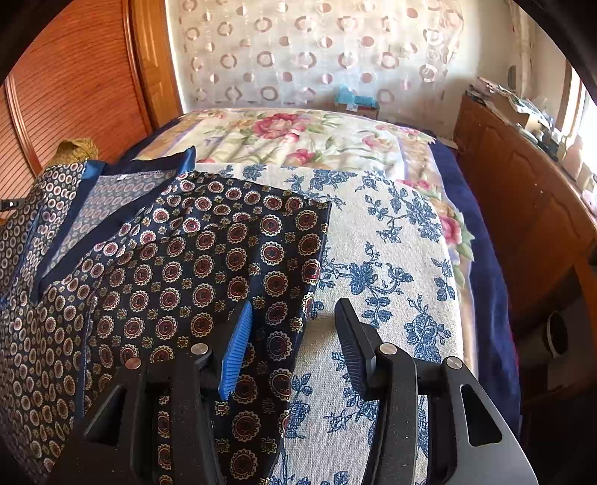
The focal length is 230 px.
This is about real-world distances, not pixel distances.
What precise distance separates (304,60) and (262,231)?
1.823 meters

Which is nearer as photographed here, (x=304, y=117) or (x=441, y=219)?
(x=441, y=219)

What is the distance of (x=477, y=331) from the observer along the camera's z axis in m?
0.334

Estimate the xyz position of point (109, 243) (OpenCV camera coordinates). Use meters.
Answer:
(-0.169, -0.004, 0.163)

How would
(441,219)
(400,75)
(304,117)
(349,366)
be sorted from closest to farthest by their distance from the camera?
(349,366) → (441,219) → (304,117) → (400,75)

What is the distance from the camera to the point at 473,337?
32.7 cm

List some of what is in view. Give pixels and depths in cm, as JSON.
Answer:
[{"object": "bed", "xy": [298, 130], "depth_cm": 88.3}]

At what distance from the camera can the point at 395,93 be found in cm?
132.5

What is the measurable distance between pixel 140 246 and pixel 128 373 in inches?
5.19

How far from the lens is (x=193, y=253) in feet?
0.504

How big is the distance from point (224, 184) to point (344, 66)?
1.755m

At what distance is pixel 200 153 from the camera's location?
80.7cm

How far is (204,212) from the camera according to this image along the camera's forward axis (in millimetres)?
178

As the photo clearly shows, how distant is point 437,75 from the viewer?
108.5 cm

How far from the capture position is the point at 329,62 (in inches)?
50.90

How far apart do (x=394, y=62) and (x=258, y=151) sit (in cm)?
137.3

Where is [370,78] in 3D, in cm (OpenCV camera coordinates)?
(58.4, -126.6, 130.7)

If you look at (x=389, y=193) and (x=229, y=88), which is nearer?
(x=389, y=193)
